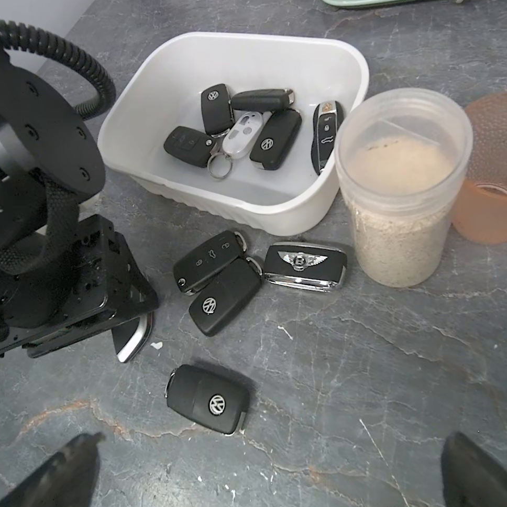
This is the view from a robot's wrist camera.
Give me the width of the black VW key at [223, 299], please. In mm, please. Around 34 millimeters
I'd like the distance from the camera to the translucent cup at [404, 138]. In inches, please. Around 6.9 inches
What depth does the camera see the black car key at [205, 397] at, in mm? Around 260 millimeters
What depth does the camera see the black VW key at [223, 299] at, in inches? Around 11.4 inches
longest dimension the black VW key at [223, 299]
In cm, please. Around 6.7 centimeters
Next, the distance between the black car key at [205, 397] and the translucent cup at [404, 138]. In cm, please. Around 21.1 centimeters
